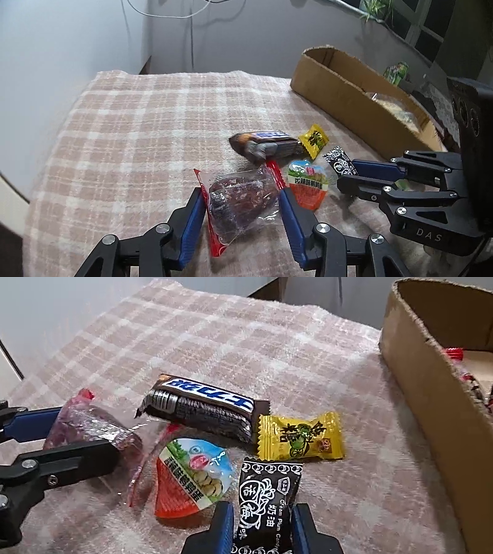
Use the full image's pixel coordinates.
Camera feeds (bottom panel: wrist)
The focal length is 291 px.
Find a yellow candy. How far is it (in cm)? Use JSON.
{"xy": [300, 437], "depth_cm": 15.7}
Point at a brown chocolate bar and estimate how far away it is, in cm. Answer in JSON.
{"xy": [206, 409], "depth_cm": 15.4}
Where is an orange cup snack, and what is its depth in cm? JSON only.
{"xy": [191, 484], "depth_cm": 13.6}
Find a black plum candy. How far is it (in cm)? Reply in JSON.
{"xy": [265, 517], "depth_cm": 11.8}
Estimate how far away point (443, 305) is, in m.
0.18
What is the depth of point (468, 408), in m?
0.10
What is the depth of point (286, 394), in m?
0.19
